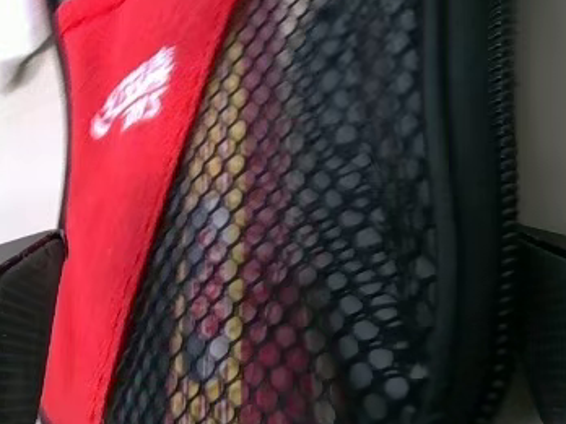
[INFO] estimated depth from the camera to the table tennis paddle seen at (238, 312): 10.6cm
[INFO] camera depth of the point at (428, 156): 8.2cm
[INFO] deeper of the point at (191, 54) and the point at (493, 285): The point at (191, 54)
